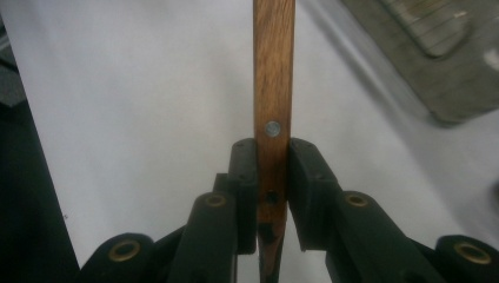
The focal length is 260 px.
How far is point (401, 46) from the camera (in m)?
0.15
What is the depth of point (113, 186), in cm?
17.6
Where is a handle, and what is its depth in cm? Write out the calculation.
Location: (273, 89)
Opposite edges: (255, 140), (288, 140)
Size in the image = 288 − 255 = 33 px
Physical size ≈ 1.1 cm
Depth = focal length × physical size ÷ size in the image = 260 × 1.1 ÷ 33 = 8.7 cm
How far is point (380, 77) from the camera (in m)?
0.17
